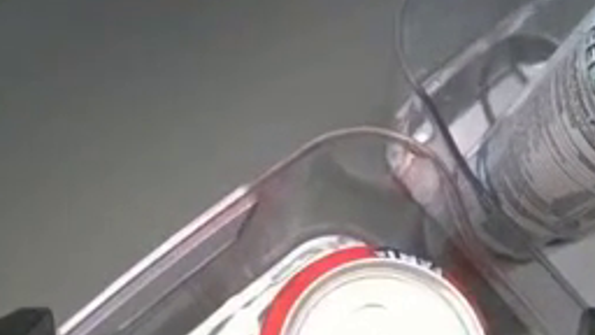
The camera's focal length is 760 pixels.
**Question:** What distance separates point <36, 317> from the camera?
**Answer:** approximately 9.8 centimetres

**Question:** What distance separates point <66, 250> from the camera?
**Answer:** approximately 32.0 centimetres

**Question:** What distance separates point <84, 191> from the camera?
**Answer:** approximately 32.7 centimetres

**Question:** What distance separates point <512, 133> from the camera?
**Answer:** approximately 24.5 centimetres

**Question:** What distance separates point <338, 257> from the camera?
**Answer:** approximately 20.4 centimetres

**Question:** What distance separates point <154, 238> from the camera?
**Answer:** approximately 32.2 centimetres

